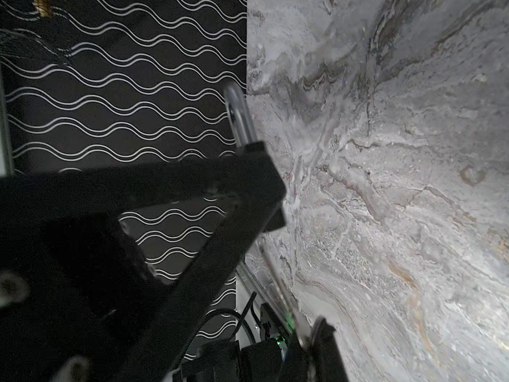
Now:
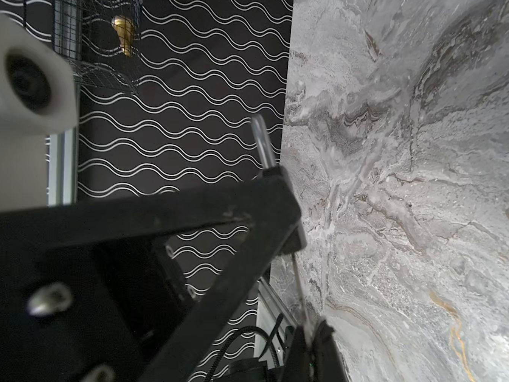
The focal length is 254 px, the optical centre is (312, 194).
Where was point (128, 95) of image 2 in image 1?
[63, 67]
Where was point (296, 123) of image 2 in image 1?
[258, 92]
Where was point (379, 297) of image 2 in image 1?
[343, 270]
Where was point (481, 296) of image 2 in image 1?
[436, 264]
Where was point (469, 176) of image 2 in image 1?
[424, 137]
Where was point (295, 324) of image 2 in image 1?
[270, 302]
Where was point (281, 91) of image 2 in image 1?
[243, 57]
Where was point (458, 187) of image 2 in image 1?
[414, 150]
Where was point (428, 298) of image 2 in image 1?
[387, 269]
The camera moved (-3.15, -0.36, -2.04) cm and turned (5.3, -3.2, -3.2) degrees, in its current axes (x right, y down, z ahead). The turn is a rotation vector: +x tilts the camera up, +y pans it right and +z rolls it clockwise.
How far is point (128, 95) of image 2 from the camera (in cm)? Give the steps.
Same point in image 1: (63, 67)
Lens distortion: small, but non-square pixels can throw off triangulation
Depth by eye ≈ 49.1 cm
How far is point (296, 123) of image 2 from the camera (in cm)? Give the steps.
Same point in image 1: (258, 92)
Lens distortion: small, but non-square pixels can throw off triangulation
Depth by eye ≈ 50.7 cm
